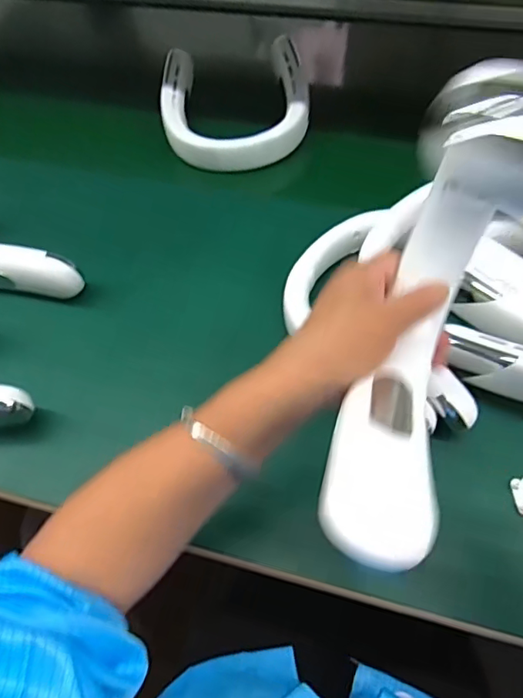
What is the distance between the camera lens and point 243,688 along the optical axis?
487 millimetres

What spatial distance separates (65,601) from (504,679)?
484 millimetres

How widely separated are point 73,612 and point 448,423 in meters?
0.310

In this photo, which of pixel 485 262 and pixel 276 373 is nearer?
pixel 276 373

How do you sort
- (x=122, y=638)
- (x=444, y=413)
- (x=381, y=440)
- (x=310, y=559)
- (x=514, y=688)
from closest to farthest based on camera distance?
1. (x=381, y=440)
2. (x=122, y=638)
3. (x=444, y=413)
4. (x=310, y=559)
5. (x=514, y=688)

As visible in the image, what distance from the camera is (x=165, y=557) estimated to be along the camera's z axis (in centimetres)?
35.9

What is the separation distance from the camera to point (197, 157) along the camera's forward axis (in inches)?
25.52

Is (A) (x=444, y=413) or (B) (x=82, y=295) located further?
(B) (x=82, y=295)

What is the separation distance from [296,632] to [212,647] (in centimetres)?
9.3

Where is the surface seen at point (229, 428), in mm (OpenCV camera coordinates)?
(-20, 49, 331)

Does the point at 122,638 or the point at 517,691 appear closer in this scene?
the point at 122,638

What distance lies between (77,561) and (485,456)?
360mm

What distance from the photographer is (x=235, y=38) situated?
175.9 cm

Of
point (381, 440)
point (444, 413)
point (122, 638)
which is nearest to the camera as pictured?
point (381, 440)

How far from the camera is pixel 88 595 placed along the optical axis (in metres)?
0.332

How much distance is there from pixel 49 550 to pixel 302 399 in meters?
0.187

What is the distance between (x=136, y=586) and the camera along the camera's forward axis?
35.8 cm

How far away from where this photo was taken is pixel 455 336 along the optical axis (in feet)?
1.539

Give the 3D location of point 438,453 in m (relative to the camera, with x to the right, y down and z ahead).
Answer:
(0.169, 0.099, 0.511)

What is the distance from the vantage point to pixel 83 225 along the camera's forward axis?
61.1cm

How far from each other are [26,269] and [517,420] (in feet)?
1.618

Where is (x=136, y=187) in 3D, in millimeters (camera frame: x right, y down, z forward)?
(-146, -188, 631)

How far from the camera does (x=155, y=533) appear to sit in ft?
1.122
